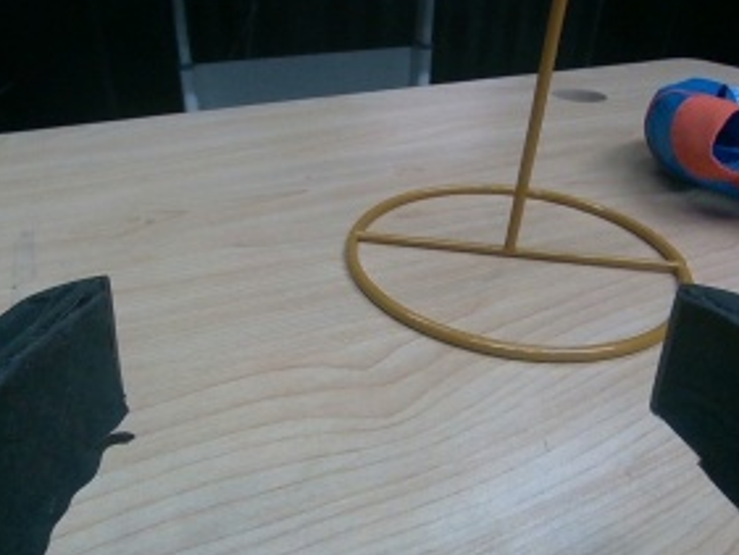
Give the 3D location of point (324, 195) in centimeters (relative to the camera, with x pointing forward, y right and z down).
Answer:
(34.3, -2.7, -4.9)

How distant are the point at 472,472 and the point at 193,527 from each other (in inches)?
3.25

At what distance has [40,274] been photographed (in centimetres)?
26.0

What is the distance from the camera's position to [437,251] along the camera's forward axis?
28.7 cm

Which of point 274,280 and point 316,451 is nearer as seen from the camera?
point 316,451

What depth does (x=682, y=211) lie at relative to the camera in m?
0.34

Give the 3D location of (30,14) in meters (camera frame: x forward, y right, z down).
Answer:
(1.444, -0.891, -0.691)

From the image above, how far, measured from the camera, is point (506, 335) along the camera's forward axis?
23.0cm

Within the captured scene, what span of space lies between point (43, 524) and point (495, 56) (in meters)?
2.70

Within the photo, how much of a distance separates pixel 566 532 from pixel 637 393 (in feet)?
0.23

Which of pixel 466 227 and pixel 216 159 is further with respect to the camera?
pixel 216 159

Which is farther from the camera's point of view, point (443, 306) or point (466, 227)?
point (466, 227)

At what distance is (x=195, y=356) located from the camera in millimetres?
214

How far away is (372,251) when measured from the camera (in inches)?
11.24

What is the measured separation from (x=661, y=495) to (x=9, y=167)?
0.41 metres

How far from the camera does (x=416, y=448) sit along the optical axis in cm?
18.1

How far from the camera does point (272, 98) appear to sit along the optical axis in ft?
5.79

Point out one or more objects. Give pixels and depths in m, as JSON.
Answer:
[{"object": "stand", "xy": [514, 248], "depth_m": 0.284}]
